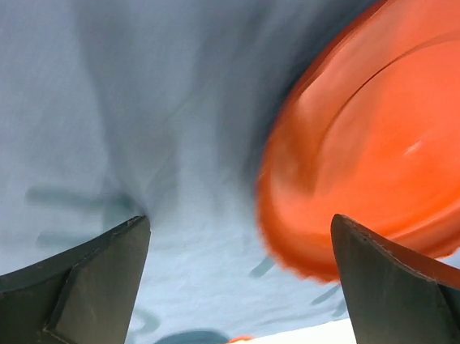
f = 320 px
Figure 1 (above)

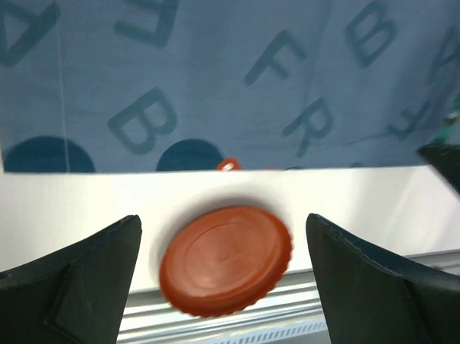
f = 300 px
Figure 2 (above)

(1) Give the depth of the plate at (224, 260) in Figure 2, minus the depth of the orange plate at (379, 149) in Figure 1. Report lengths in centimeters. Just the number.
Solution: 23.3
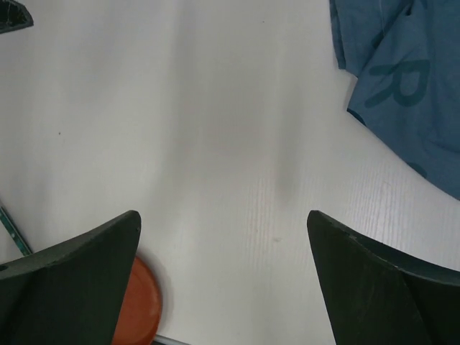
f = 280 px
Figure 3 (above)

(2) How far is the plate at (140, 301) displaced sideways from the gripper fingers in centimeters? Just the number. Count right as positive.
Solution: -13.1
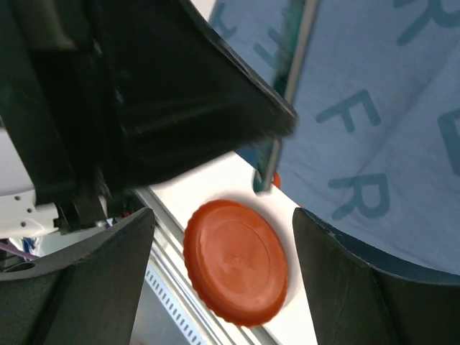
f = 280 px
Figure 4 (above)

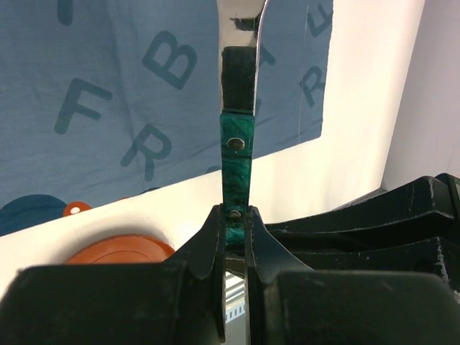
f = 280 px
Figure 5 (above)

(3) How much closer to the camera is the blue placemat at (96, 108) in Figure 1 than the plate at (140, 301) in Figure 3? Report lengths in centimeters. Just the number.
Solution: 30.9
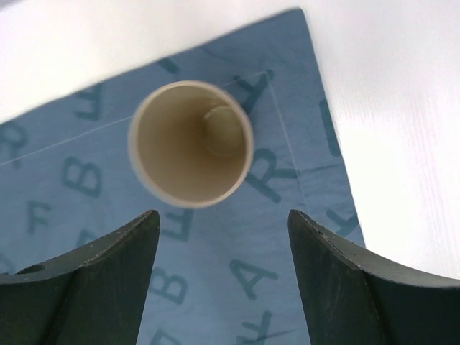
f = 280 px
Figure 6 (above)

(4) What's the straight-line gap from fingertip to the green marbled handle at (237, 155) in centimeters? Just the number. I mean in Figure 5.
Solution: 4.8
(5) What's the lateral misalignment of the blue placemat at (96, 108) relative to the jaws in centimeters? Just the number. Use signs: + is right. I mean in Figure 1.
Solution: -5.1
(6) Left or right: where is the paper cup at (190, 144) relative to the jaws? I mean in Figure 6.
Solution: left
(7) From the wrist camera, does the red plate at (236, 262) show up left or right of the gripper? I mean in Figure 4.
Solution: right
